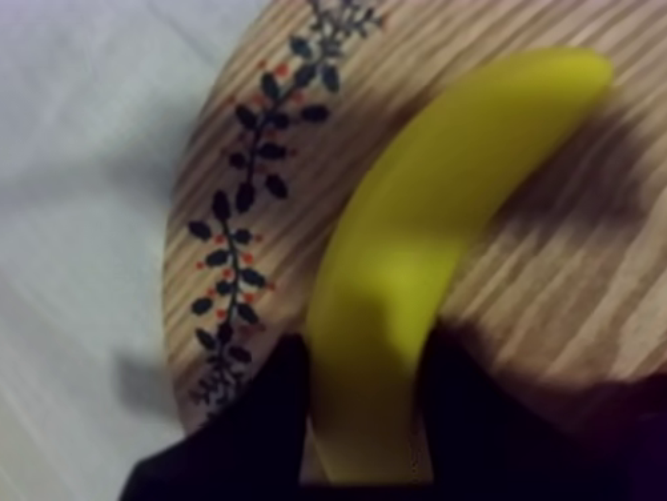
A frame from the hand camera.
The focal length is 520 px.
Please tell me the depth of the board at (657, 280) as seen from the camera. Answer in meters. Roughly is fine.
about 0.14 m
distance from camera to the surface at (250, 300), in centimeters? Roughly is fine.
about 15 cm
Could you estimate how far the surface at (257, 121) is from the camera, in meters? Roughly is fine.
about 0.14 m
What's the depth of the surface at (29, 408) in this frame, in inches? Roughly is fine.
about 8 in
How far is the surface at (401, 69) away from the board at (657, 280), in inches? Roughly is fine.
about 4 in
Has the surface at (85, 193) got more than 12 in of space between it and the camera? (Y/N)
N
